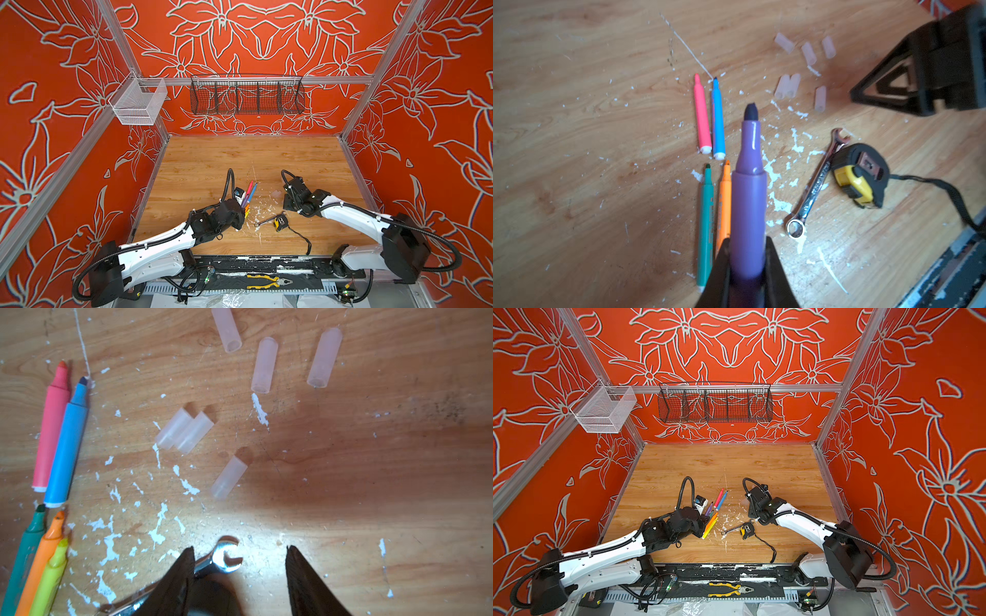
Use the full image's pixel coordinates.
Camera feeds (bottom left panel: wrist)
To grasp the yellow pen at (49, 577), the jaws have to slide left.
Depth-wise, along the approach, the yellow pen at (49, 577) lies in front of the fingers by 4.2 centimeters.
